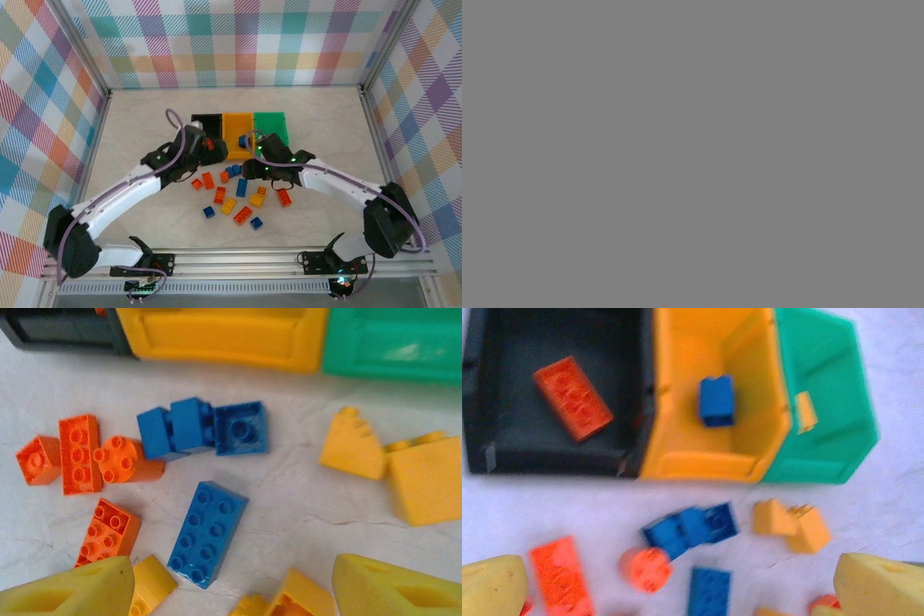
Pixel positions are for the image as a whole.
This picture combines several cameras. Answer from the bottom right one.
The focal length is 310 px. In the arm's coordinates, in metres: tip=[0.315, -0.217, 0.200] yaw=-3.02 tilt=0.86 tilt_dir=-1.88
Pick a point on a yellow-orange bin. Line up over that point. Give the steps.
Yellow-orange bin: at (698, 461)
Spot straight below the gripper: (582, 559)
Error right in the image ~ 0.080 m
Error up in the image ~ 0.078 m
Image right, in the arm's axes = (cos(yaw), sin(yaw)) = (cos(-3.02), sin(-3.02)) = (-0.993, -0.121)
Image up, in the arm's axes = (-sin(yaw), cos(yaw)) = (0.121, -0.993)
Move = error right * image right + error up * image up = 0.080 * (-0.993, -0.121) + 0.078 * (0.121, -0.993) = (-0.070, -0.087) m
Goal = tip + move = (0.315, -0.217) + (-0.070, -0.087) = (0.245, -0.304) m
Length of the move = sqrt((-0.070)**2 + (-0.087)**2) = 0.112 m
Lined up to begin with (within 0.02 m)? 0.112 >= 0.02, so no
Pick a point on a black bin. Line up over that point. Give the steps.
Black bin: at (477, 383)
Spot straight below the gripper: (582, 559)
Error right in the image ~ -0.080 m
Error up in the image ~ 0.100 m
Image right, in the arm's axes = (cos(yaw), sin(yaw)) = (cos(-3.02), sin(-3.02)) = (-0.993, -0.121)
Image up, in the arm's axes = (-sin(yaw), cos(yaw)) = (0.121, -0.993)
Move = error right * image right + error up * image up = -0.080 * (-0.993, -0.121) + 0.100 * (0.121, -0.993) = (0.092, -0.090) m
Goal = tip + move = (0.315, -0.217) + (0.092, -0.090) = (0.407, -0.307) m
Length of the move = sqrt(0.092**2 + (-0.090)**2) = 0.129 m
Lined up to begin with (within 0.02 m)? 0.129 >= 0.02, so no
